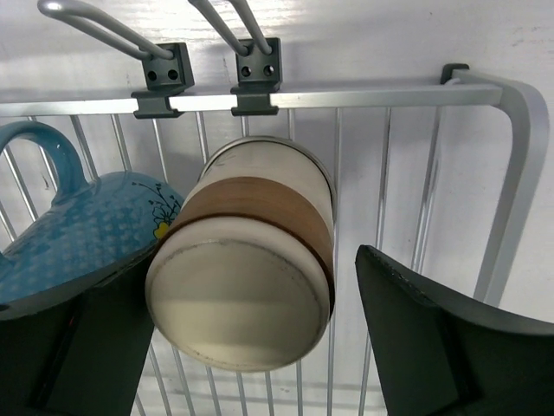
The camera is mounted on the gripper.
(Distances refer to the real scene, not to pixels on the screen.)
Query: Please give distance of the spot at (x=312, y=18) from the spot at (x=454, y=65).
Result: 8.4 centimetres
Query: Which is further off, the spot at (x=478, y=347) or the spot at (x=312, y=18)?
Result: The spot at (x=312, y=18)
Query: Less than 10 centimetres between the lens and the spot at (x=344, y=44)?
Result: No
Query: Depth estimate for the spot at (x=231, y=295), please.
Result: 10.9 centimetres
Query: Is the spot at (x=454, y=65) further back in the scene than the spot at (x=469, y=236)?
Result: No
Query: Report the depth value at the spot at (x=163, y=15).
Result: 19.3 centimetres
